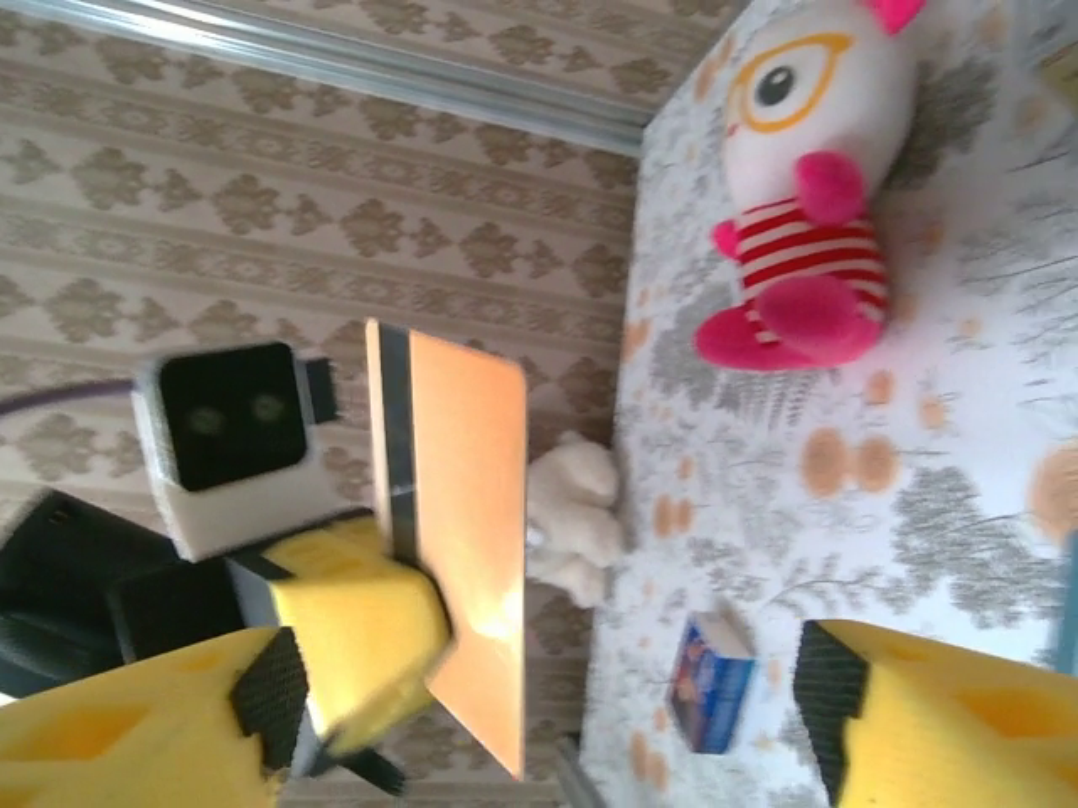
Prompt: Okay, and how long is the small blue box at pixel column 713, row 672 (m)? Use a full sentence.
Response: Based on the photo, the length of the small blue box at pixel column 713, row 672 is estimated at 0.085 m.

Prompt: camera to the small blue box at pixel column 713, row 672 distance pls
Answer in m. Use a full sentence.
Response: From where the picture was taken, the small blue box at pixel column 713, row 672 is about 0.412 m away.

